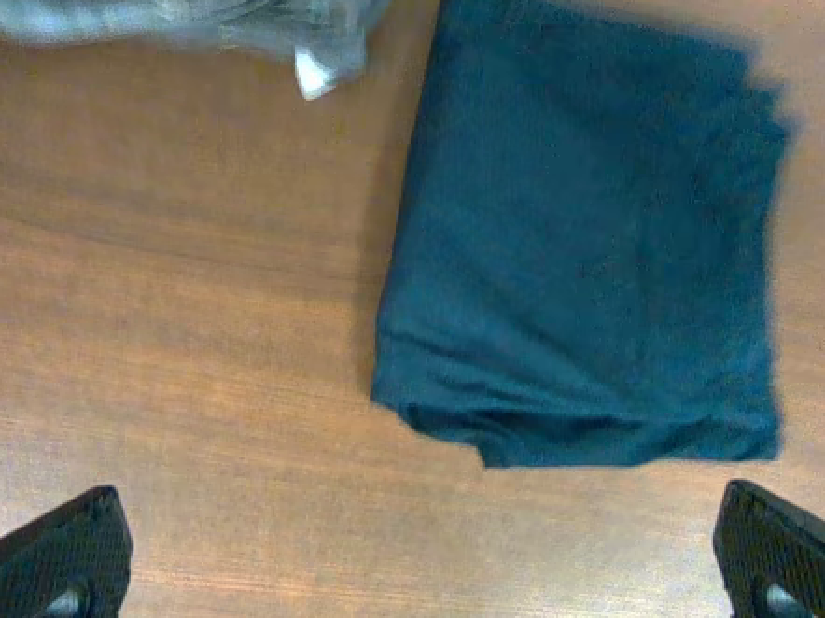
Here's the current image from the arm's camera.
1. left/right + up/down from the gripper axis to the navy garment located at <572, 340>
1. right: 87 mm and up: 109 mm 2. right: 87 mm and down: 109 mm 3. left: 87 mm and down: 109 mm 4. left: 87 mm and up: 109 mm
2.
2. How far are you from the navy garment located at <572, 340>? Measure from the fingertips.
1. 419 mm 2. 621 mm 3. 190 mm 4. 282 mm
4.
